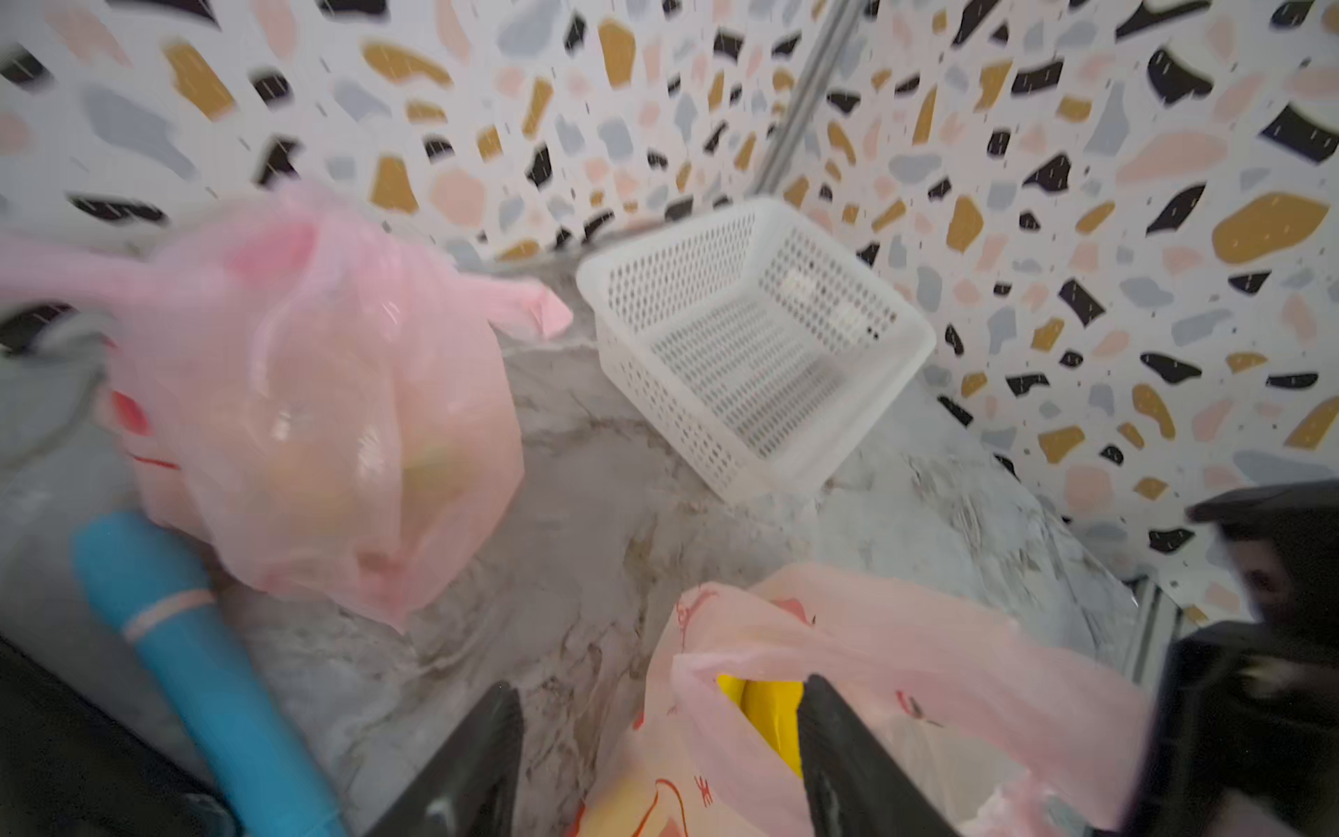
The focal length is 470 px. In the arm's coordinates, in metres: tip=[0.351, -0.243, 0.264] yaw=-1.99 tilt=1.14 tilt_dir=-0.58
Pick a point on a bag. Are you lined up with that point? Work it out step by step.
Bag: pixel (314, 413)
Where the gripper would land, going straight down: (531, 776)
Error right in the image ≈ -0.133 m
Error up in the image ≈ 0.122 m
Image right, in the arm's axes = (cos(yaw), sin(yaw)) = (cos(-1.99), sin(-1.99)) = (-0.407, -0.913)
Image up, in the arm's axes = (-sin(yaw), cos(yaw)) = (0.913, -0.407)
Move = error right × image right + error up × image up = -0.133 × (-0.407, -0.913) + 0.122 × (0.913, -0.407) = (0.166, 0.072) m
Target = tip + move = (0.351, -0.243) + (0.166, 0.072) = (0.517, -0.171) m
Distance to move = √(0.166² + 0.072²) = 0.181 m
Lined up (within 0.02 m)? 0.181 ≥ 0.02, so no
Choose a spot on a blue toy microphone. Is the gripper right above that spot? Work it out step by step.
Blue toy microphone: pixel (137, 568)
Where the gripper would land, going straight down: (531, 776)
Error right in the image ≈ -0.226 m
Error up in the image ≈ 0.083 m
Image right, in the arm's axes = (cos(yaw), sin(yaw)) = (cos(-1.99), sin(-1.99)) = (-0.407, -0.913)
Image up, in the arm's axes = (-sin(yaw), cos(yaw)) = (0.913, -0.407)
Move = error right × image right + error up × image up = -0.226 × (-0.407, -0.913) + 0.083 × (0.913, -0.407) = (0.168, 0.173) m
Target = tip + move = (0.351, -0.243) + (0.168, 0.173) = (0.519, -0.070) m
Distance to move = √(0.168² + 0.173²) = 0.241 m
Lined up (within 0.02 m)? 0.241 ≥ 0.02, so no
